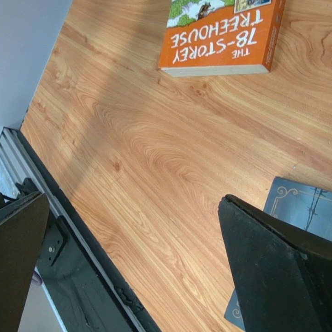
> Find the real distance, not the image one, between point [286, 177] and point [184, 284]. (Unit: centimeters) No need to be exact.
17
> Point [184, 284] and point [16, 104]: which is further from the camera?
point [16, 104]
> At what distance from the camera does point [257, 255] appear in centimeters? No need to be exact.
11
